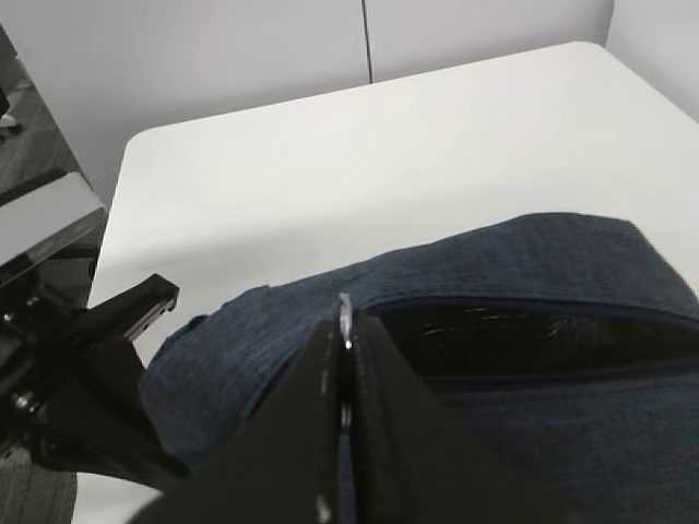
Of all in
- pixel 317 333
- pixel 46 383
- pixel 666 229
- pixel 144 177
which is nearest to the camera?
pixel 317 333

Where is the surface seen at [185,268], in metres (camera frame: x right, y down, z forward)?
(-0.151, 0.023, 0.487)

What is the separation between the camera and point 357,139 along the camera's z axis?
602mm

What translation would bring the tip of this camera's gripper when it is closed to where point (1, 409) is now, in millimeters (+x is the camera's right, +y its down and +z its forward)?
(-133, 39, 85)

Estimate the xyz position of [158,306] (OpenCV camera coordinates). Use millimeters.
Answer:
(-102, 34, 285)

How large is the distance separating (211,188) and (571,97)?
413 mm

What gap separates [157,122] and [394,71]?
31.3 cm

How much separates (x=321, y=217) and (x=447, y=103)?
9.21 inches

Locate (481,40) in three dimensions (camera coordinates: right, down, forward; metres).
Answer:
(0.163, -0.255, 0.683)

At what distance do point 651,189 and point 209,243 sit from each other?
0.407m

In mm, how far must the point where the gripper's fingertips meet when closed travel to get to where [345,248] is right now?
358

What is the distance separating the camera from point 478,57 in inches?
27.49

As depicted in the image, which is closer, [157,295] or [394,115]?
[157,295]

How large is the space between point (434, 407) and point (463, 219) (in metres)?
0.415

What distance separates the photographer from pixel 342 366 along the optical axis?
0.100 meters

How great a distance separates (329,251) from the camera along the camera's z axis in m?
0.477

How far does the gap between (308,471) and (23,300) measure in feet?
0.696

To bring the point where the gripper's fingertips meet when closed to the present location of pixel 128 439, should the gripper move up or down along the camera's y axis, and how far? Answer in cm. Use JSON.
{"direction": "down", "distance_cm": 5.1}

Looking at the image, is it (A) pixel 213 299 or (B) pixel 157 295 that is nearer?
(B) pixel 157 295

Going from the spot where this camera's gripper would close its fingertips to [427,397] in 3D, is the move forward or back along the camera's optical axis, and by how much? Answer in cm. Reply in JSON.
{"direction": "back", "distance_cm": 3.5}

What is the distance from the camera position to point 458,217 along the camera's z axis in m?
0.488

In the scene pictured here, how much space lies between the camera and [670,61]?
0.597 meters

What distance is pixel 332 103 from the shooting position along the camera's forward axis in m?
0.668

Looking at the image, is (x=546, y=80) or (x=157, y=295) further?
(x=546, y=80)

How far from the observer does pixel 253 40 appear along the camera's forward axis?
64.0 centimetres

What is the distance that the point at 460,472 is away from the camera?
6.6cm

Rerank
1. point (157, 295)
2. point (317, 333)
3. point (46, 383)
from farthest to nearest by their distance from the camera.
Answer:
point (157, 295), point (46, 383), point (317, 333)
